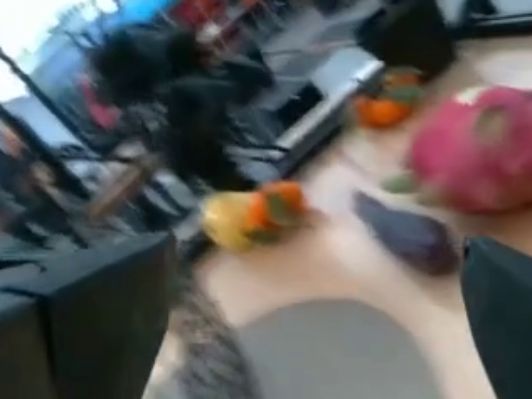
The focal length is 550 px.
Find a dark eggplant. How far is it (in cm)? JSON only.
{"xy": [414, 234], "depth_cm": 41.4}
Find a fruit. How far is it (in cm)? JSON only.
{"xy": [492, 150], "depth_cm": 36.4}
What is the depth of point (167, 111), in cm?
61.6
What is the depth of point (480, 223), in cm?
40.6
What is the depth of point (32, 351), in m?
0.063
